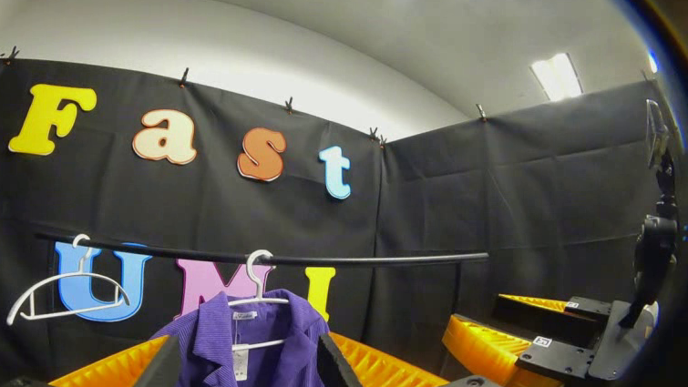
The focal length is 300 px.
Comparing the spot at <294, 274> with the black rail at <305, 260>, the nearer to the camera is the black rail at <305, 260>.
Relative to the camera, the spot at <200, 124> sits at a depth of 0.964 metres.
The distance between the lens and the spot at <338, 84> is 1.979 metres.
The vector from the black rail at <305, 260> to the spot at <191, 136> has a length of 0.768 metres.
